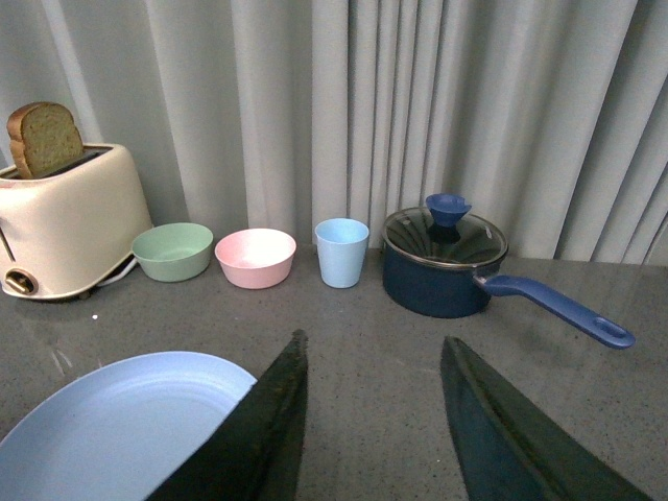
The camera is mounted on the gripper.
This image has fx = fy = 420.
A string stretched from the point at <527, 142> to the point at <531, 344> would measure 30 centimeters.
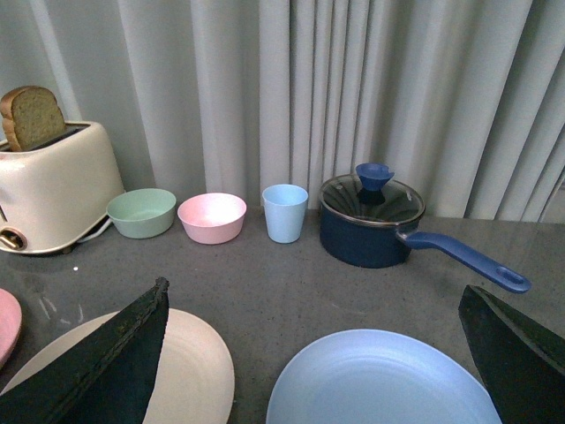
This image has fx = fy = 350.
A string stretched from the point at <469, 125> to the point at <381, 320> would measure 37 centimeters.
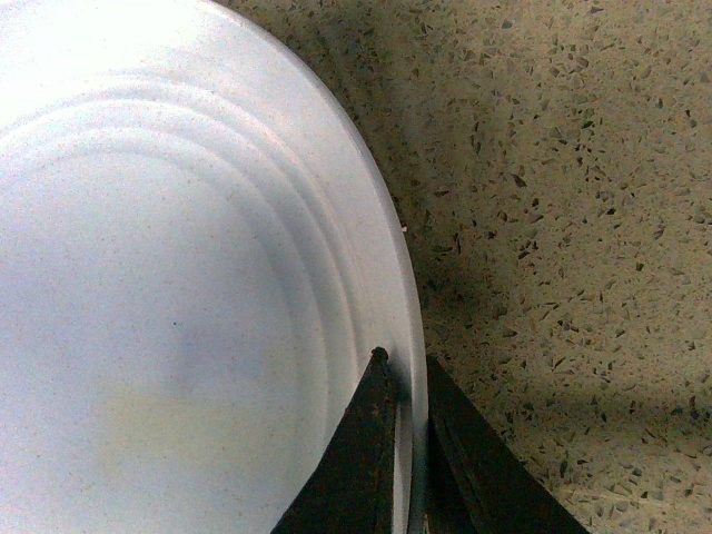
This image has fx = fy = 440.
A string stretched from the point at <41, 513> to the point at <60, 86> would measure 12 centimeters.
